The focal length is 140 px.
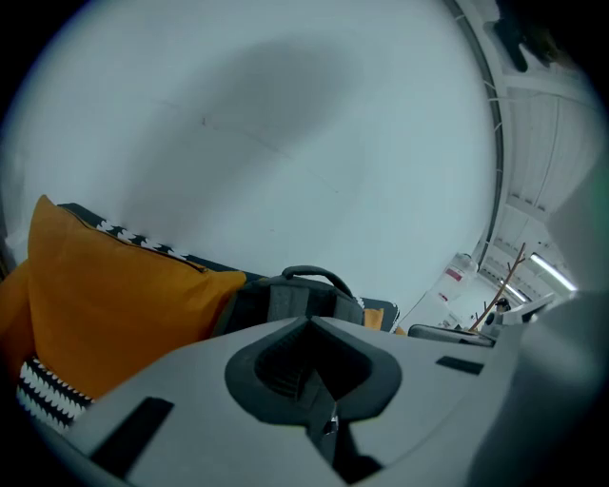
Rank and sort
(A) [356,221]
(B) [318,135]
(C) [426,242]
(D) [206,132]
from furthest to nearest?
(C) [426,242], (A) [356,221], (B) [318,135], (D) [206,132]

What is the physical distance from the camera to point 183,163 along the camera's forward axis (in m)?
0.205

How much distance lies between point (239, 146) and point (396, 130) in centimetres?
44.1

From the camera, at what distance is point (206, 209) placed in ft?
0.864

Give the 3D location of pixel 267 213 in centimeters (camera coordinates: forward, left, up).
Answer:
(31.9, 9.0, 7.4)

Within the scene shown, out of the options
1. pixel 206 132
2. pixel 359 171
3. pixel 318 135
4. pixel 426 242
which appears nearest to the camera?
pixel 206 132

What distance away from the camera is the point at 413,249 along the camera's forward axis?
625 mm

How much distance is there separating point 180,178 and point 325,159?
31.9 centimetres

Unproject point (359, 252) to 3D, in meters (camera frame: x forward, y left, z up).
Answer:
(0.482, -0.182, -0.024)

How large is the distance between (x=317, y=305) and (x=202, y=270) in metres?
0.230

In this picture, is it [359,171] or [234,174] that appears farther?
[359,171]

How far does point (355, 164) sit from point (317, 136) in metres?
0.123

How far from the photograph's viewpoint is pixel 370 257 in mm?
518

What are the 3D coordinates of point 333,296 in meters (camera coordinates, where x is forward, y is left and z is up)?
(0.260, -0.050, -0.096)

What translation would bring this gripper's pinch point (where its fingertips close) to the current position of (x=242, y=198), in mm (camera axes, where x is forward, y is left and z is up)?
(173, 146, 155)

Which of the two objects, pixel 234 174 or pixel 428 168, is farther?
pixel 428 168

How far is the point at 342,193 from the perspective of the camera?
14.19 inches

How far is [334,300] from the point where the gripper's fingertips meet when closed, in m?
0.163

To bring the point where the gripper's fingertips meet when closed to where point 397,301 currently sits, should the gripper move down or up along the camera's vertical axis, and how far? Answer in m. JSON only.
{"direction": "down", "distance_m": 0.336}

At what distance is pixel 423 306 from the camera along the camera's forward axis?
106.1 centimetres

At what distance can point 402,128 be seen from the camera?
1.065 ft

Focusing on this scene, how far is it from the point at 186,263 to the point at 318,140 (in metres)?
0.379

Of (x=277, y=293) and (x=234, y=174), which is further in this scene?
(x=234, y=174)

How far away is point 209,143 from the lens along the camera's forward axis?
211mm

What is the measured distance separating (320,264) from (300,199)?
0.211m

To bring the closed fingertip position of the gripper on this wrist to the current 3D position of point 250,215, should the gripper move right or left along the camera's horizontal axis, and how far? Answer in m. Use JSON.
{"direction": "left", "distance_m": 0.134}

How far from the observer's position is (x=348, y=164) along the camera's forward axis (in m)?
0.330
